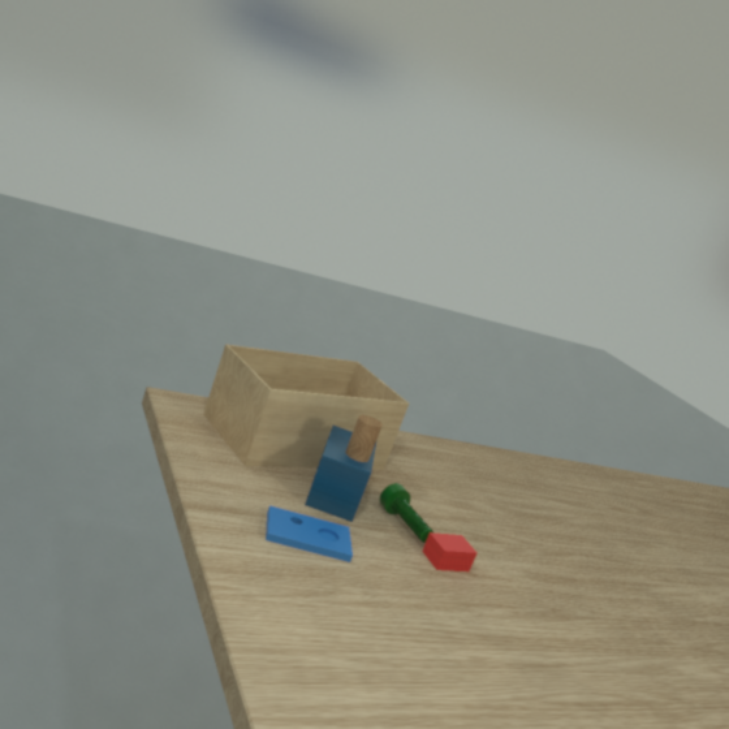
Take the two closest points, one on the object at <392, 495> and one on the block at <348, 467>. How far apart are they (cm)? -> 2.6
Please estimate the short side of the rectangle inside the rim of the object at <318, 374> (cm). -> 13.5
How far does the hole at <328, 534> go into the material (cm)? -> 0.4
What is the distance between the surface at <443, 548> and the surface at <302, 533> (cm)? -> 17.1
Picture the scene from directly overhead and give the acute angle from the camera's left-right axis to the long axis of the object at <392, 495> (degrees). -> 62
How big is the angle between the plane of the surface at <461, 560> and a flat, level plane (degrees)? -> 90
